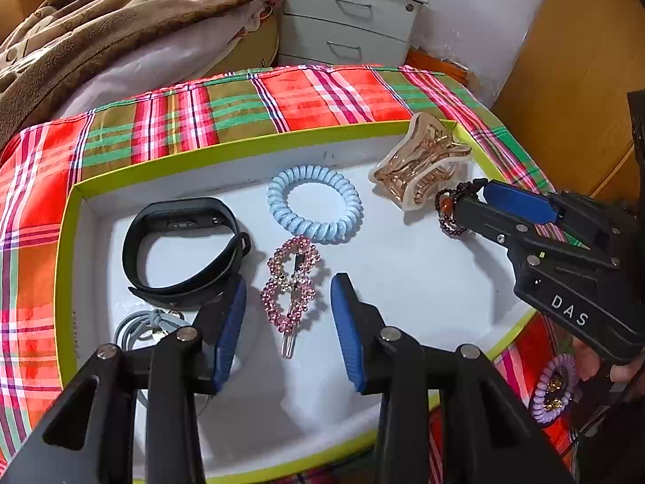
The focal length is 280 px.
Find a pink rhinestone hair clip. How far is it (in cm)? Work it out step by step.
Position in the image: (297, 283)
Endpoints: (262, 290), (310, 300)
Apparent span = sqrt((310 - 262)**2 + (300 - 290)**2) = 49 px
Actual span ~ 2.4 cm
Depth = focal length * actual span / apparent span = 280 * 2.4 / 49 = 13.7 cm
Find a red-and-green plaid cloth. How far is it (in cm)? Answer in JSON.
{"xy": [232, 116], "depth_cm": 19.6}
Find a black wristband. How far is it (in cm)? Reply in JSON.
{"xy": [195, 212], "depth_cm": 13.2}
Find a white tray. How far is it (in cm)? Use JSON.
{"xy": [280, 418], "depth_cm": 9.5}
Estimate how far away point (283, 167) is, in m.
0.164
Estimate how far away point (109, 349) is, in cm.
6.5
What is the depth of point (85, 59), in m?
0.276
